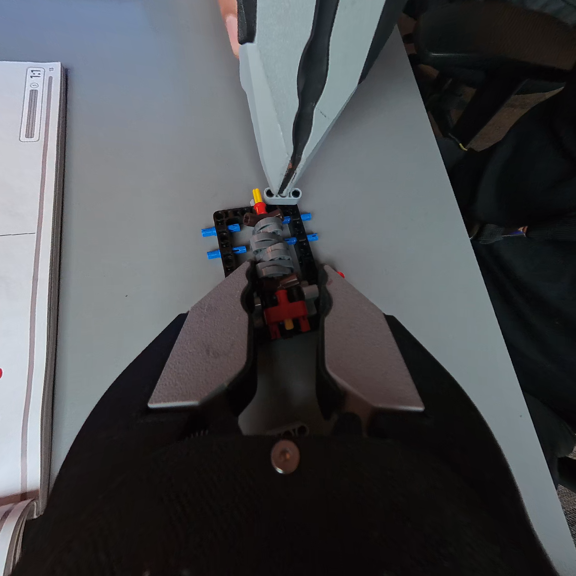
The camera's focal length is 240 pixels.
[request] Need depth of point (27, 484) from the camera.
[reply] 0.109 meters.
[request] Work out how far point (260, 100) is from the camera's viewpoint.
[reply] 0.108 meters.
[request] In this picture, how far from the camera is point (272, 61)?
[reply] 0.099 meters.
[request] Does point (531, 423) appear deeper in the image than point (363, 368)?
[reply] Yes.
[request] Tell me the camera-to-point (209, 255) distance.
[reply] 0.147 meters.
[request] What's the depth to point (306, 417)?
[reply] 0.137 meters.
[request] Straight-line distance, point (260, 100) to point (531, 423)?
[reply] 0.244 meters.
